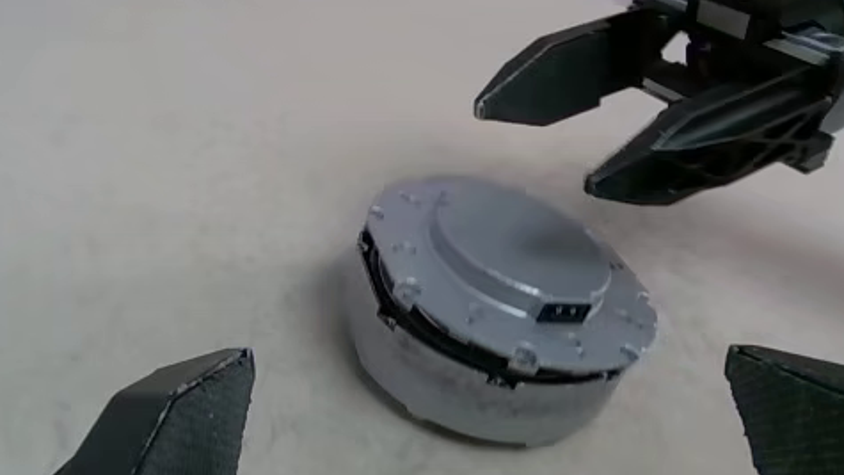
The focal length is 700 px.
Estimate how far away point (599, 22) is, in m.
0.23
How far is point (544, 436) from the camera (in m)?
0.20
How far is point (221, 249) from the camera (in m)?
0.24
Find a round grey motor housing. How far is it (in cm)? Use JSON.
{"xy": [501, 322], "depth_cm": 18.9}
